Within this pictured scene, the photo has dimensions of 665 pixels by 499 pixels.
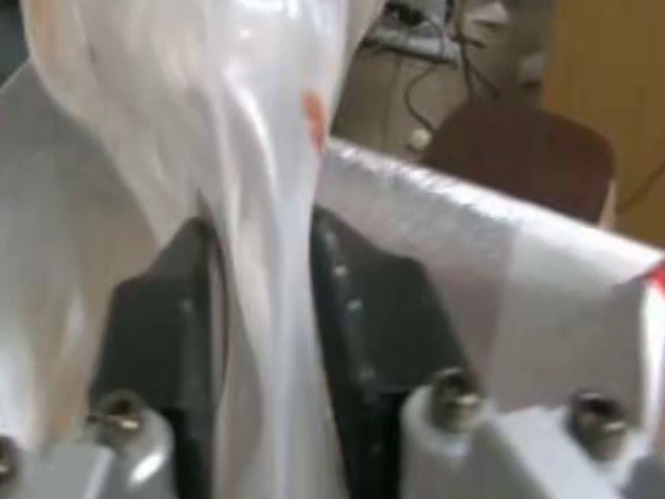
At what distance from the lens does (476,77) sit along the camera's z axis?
2.378 meters

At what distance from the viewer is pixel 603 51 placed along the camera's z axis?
1465mm

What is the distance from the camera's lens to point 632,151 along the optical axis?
1.554 m

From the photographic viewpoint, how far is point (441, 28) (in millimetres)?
2531

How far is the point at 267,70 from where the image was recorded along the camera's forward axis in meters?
0.138

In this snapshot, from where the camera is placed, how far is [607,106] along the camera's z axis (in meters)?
1.525

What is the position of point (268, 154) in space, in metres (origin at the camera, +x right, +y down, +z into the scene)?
(-0.013, -0.014, 0.132)

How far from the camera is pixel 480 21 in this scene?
8.618 feet

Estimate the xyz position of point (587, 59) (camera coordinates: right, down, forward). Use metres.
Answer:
(0.510, -0.295, 1.488)

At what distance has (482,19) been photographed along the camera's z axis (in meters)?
2.627

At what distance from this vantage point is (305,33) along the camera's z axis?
0.476 feet
